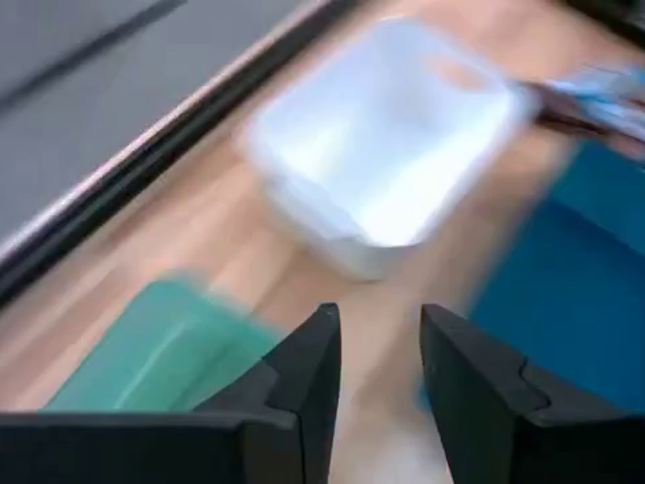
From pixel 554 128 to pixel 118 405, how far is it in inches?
17.89

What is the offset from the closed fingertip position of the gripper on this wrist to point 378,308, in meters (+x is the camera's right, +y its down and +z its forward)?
(0.028, 0.031, 0.223)

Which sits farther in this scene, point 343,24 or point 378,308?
point 343,24

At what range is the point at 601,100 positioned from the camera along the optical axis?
17.25 inches

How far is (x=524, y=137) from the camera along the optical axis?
424mm

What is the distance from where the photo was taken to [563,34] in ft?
1.671

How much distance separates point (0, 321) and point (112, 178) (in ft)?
0.409

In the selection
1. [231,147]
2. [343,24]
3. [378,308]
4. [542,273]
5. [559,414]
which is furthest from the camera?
[343,24]

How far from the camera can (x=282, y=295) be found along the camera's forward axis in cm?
33.0

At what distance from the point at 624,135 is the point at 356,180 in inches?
11.02

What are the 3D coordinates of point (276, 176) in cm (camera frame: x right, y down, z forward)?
(-2.9, -4.2, 28.1)

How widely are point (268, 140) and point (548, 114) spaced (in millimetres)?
290

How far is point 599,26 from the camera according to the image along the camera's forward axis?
52.4 centimetres

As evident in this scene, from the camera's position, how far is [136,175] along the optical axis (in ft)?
1.133

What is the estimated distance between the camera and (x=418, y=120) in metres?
0.407

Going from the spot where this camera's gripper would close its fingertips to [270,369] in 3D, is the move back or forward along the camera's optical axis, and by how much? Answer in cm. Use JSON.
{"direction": "back", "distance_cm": 3.7}

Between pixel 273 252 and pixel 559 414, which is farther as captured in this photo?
pixel 273 252

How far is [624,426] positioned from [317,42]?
472 mm

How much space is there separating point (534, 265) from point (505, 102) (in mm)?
136

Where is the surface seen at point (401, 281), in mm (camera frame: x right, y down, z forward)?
(63, 31, 343)

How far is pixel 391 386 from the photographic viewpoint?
1.004ft

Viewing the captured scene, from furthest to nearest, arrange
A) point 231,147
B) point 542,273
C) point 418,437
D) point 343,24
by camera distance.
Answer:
point 343,24 > point 231,147 > point 542,273 > point 418,437

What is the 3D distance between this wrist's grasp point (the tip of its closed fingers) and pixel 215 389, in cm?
22.1

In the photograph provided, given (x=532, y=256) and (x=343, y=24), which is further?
(x=343, y=24)

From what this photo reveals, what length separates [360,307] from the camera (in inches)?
13.03

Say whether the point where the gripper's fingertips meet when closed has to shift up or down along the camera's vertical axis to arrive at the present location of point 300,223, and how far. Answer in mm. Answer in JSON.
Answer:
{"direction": "up", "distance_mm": 33}

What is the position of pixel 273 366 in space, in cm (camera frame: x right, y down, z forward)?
(-0.8, 2.1, 7.3)
